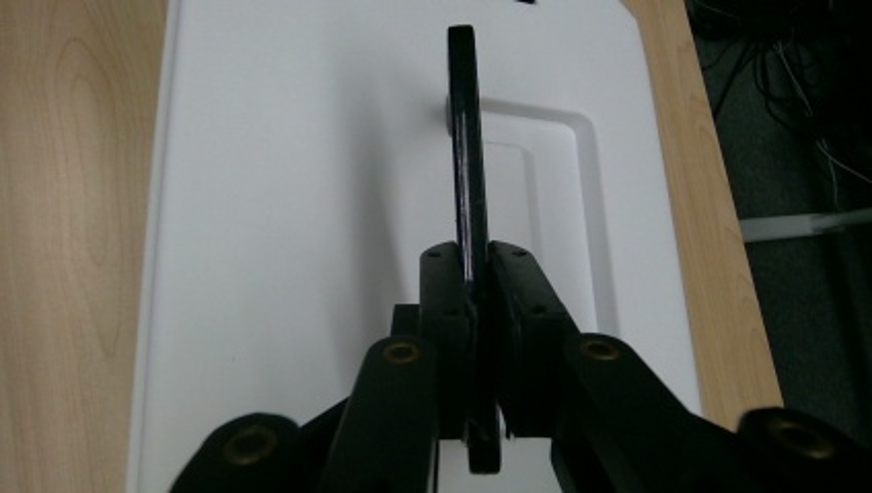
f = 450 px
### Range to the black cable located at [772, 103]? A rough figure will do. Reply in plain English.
About 141 centimeters from the camera.

